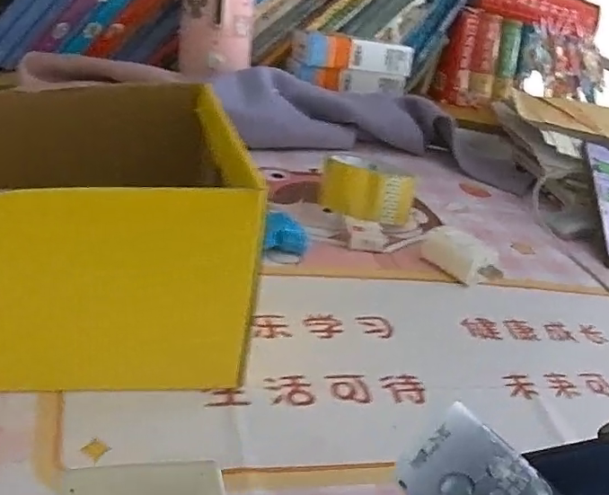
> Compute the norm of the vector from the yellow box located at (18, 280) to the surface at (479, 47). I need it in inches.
33.1 inches
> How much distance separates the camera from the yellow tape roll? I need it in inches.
21.9 inches
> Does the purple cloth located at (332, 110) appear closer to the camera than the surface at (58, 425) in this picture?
no
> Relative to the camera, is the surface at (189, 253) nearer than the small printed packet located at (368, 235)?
yes
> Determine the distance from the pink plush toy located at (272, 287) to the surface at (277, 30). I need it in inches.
no pink plush toy visible
